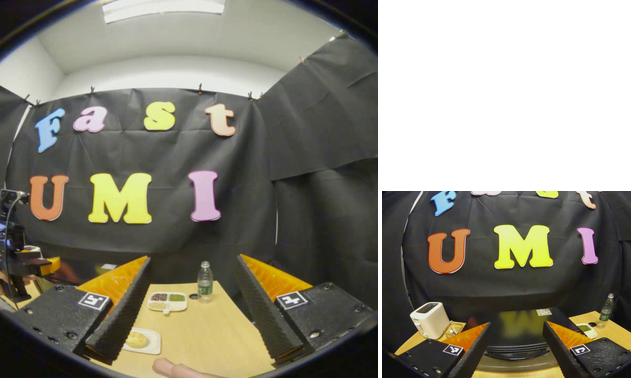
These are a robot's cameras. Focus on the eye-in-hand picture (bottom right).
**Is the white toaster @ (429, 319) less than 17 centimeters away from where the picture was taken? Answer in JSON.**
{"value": false}

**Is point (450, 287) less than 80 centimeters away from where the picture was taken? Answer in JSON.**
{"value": true}

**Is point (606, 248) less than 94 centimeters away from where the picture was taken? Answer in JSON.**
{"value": true}

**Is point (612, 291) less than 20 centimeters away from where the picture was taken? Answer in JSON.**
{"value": false}

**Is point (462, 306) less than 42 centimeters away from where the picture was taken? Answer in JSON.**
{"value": false}

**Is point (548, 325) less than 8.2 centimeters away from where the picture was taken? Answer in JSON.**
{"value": false}

